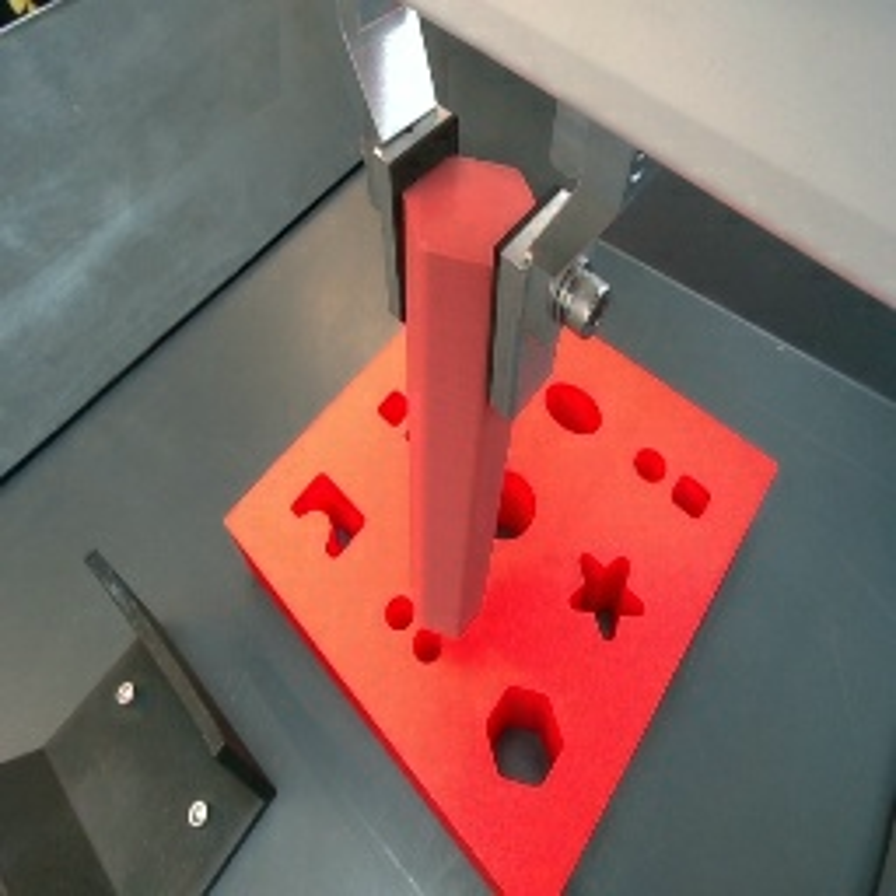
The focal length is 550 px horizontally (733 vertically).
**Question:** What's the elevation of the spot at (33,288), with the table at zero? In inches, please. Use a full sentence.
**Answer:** Relative to the table, the height of the spot at (33,288) is 2.2 inches.

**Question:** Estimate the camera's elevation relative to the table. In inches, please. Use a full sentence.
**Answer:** The lens's height over the table is 12.4 inches.

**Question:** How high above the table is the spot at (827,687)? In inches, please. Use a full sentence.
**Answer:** The spot at (827,687) is 0.0 inches above the table.

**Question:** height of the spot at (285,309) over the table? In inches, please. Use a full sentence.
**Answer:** Relative to the table, the height of the spot at (285,309) is 0.0 inches.

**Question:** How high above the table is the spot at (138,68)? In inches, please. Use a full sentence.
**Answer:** Measured up from the table, the spot at (138,68) is at 4.2 inches.

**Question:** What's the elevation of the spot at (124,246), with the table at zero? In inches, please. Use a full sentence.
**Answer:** Relative to the table, the height of the spot at (124,246) is 1.8 inches.

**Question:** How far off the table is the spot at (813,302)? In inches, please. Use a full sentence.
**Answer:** Measured up from the table, the spot at (813,302) is at 1.2 inches.

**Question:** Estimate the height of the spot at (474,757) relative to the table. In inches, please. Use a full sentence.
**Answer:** The spot at (474,757) is 1.9 inches above the table.

